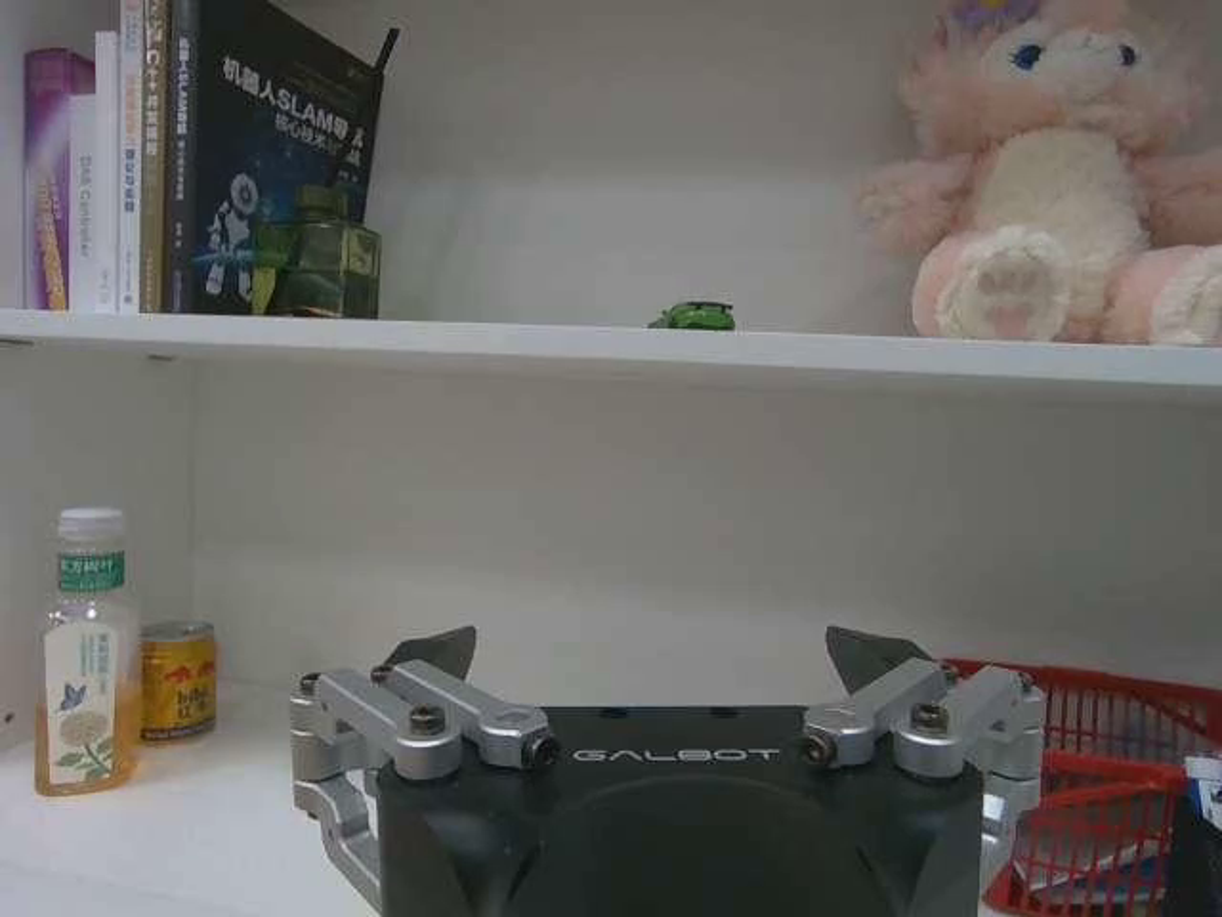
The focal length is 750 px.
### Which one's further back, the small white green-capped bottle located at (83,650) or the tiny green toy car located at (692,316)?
The small white green-capped bottle is deeper.

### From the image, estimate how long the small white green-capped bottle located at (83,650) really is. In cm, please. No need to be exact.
I make the small white green-capped bottle located at (83,650) about 21cm.

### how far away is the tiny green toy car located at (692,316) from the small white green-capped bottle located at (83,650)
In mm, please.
About 484mm, straight-line.

